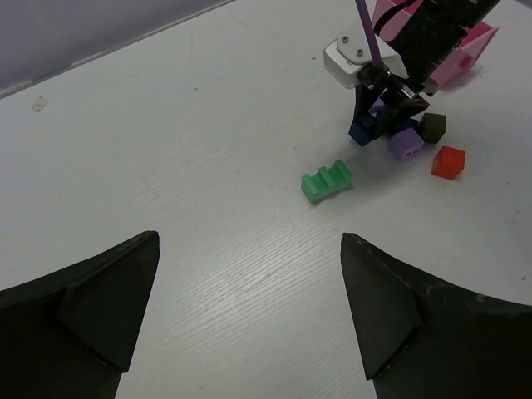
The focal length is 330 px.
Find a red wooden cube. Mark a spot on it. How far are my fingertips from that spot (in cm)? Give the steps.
Where the fingertips would meet: at (248, 239), depth: about 14.9 cm
Red wooden cube: at (449, 162), depth: about 41.9 cm
Forward = object depth - fingertip depth = 41.9 - 14.9 = 27.0 cm
Right of the fingertips: about 25.1 cm
Down from the fingertips: about -6.9 cm
Distance = sqrt(forward^2 + right^2 + down^2) = sqrt(27.0^2 + 25.1^2 + (-6.9)^2) = 37.5 cm
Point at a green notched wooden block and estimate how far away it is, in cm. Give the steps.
Pixel: (326, 181)
Edge pixels: (303, 192), (349, 171)
Size in pixels = sqrt((349 - 303)^2 + (192 - 171)^2) = 51 px
Actual size: about 6.5 cm
Depth = focal length * actual size / size in pixels = 330 * 6.5 / 51 = 42.1 cm
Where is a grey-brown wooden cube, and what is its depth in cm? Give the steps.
Pixel: (432, 126)
Edge pixels: (431, 113), (431, 143)
Size in pixels = 143 - 113 = 30 px
Actual size: about 4.1 cm
Depth = focal length * actual size / size in pixels = 330 * 4.1 / 30 = 45.1 cm
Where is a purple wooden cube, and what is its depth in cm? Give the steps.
Pixel: (406, 146)
Edge pixels: (398, 133), (411, 154)
Size in pixels = sqrt((411 - 398)^2 + (154 - 133)^2) = 25 px
Actual size: about 3.4 cm
Depth = focal length * actual size / size in pixels = 330 * 3.4 / 25 = 44.9 cm
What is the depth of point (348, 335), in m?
0.366
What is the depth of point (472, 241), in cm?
40.4
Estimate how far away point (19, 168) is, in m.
0.494
